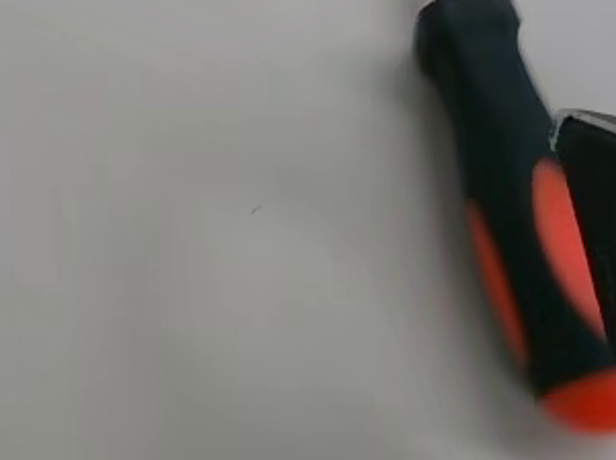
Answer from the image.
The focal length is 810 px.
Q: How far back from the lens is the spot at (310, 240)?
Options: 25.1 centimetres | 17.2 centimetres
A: 17.2 centimetres
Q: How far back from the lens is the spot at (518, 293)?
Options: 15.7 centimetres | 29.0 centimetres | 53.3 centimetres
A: 15.7 centimetres
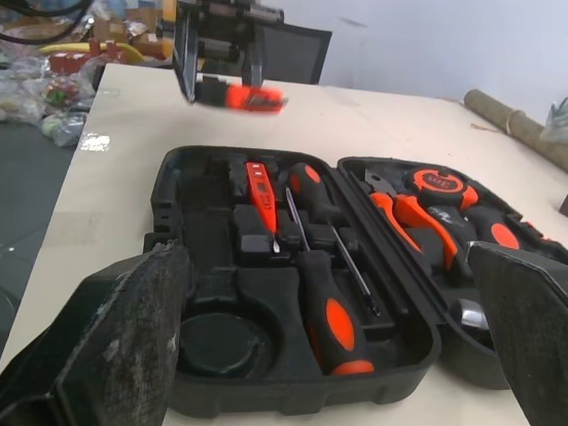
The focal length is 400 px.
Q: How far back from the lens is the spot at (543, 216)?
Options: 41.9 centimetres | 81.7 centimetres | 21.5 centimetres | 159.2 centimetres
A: 41.9 centimetres
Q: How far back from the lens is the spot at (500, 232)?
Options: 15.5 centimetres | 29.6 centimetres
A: 29.6 centimetres
